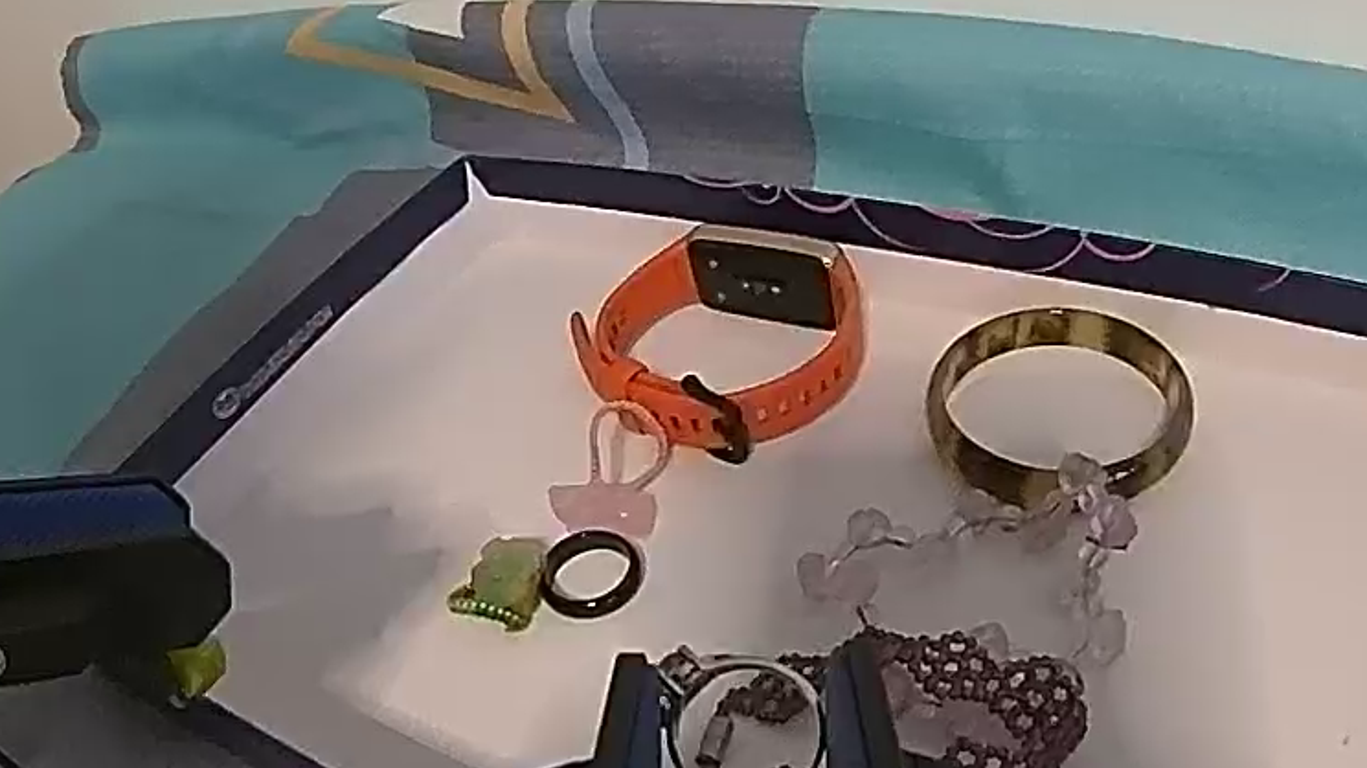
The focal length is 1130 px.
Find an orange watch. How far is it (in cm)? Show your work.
Location: (776, 278)
Edge pixels: (632, 405), (848, 262)
Span in pixels = √((848 − 632)² + (405 − 262)²) = 259 px
Physical span ≈ 6.4 cm
Distance from the camera = focal length × physical span ÷ span in pixels = 1130 × 6.4 ÷ 259 = 27.9 cm
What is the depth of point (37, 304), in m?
0.382
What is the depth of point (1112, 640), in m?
0.204
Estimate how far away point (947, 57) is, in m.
0.329
